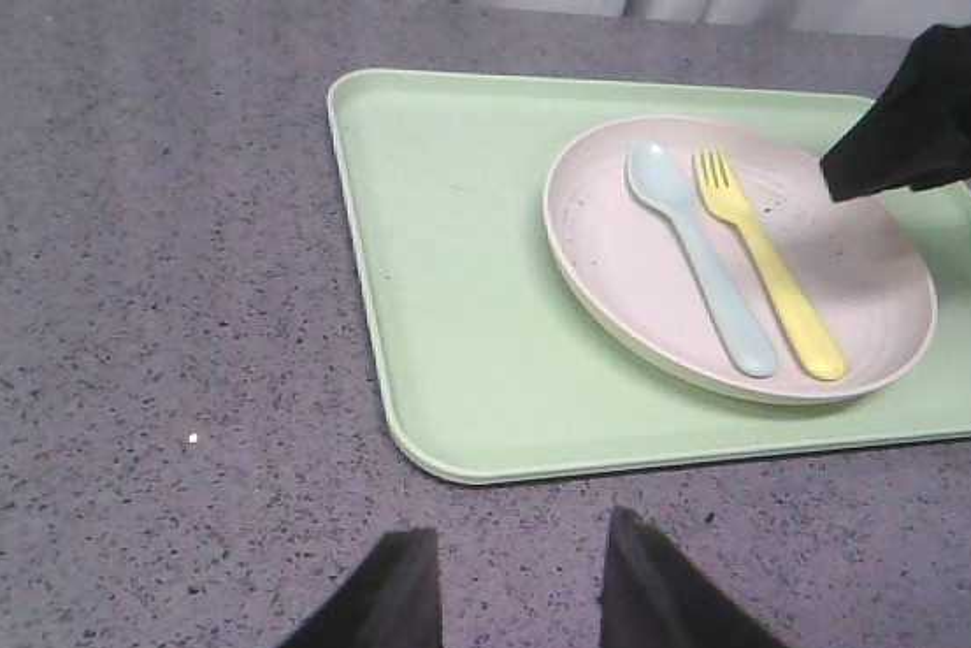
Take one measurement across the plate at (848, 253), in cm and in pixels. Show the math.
Physical span ~ 19.5 cm
Edges: (551, 169), (922, 354)
Apparent span = sqrt((922 - 551)**2 + (354 - 169)**2) = 415 px
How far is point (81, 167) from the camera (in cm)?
39.6
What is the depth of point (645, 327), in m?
0.40
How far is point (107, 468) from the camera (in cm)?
30.5
